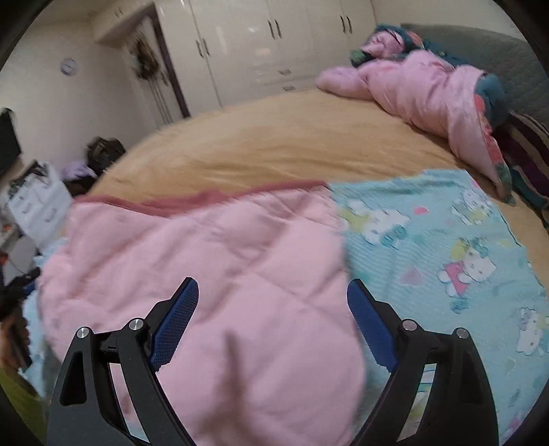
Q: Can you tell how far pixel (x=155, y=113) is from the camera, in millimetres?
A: Around 2491 millimetres
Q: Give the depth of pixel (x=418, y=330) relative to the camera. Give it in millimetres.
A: Around 60 millimetres
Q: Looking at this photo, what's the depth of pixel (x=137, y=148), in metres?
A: Around 1.118 metres
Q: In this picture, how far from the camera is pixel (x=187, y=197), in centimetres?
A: Around 39.3 centimetres
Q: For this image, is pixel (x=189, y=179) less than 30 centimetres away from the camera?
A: No
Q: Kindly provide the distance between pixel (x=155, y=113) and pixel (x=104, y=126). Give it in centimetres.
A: Around 93.3 centimetres
